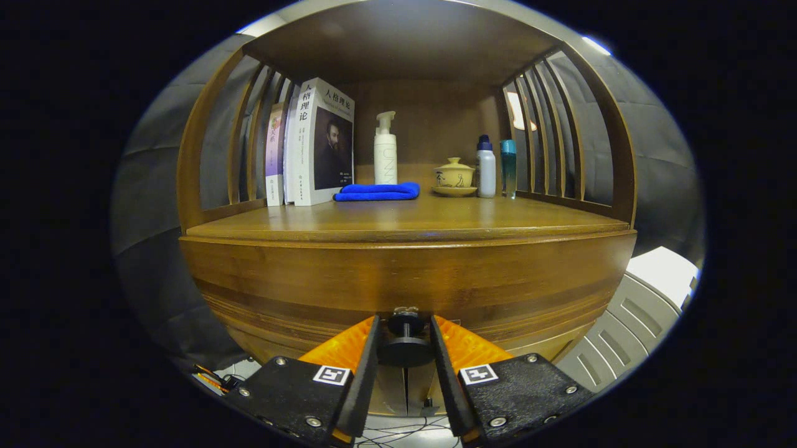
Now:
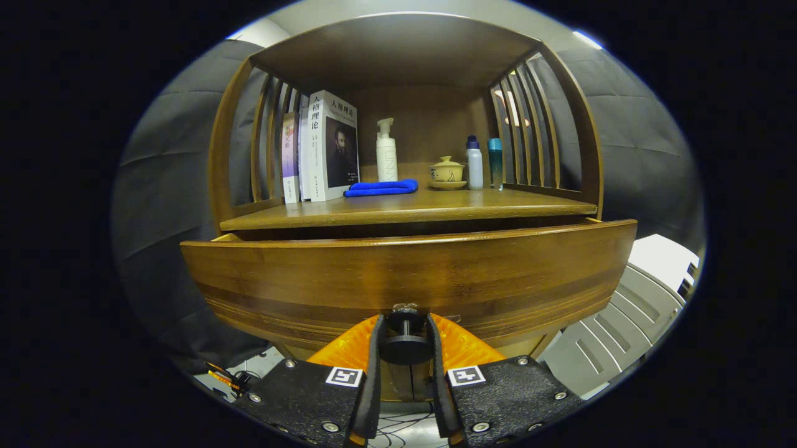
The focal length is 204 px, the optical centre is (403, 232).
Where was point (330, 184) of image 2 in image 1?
[317, 185]
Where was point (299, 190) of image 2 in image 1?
[282, 191]
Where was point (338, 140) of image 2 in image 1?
[330, 135]
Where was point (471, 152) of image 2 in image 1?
[482, 154]
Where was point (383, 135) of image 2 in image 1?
[383, 131]
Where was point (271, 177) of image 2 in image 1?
[251, 175]
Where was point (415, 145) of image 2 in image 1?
[418, 143]
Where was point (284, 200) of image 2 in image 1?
[265, 202]
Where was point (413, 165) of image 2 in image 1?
[415, 166]
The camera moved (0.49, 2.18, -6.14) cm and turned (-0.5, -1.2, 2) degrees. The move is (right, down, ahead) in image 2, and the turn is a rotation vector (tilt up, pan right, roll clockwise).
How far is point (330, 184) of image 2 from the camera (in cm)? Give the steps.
Match in image 1: (317, 185)
Lens distortion: too large to triangulate
Estimated depth ≈ 37.0 cm
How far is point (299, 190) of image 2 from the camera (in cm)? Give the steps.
Match in image 1: (282, 191)
Lens distortion: too large to triangulate
Estimated depth ≈ 39.3 cm
